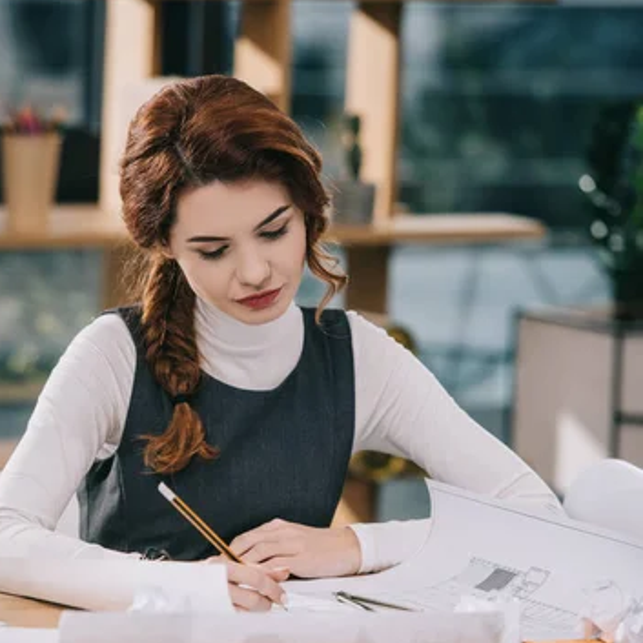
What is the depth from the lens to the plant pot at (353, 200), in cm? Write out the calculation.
Edges: (353, 180), (353, 226)
True size parallel to the image plane ≈ 7.4 cm
Size in pixels = 226 - 180 = 46 px
Focal length ≈ 2760 px
Distance from the camera = focal length · true size / size in pixels = 2760 · 7.4 / 46 = 444.0 cm
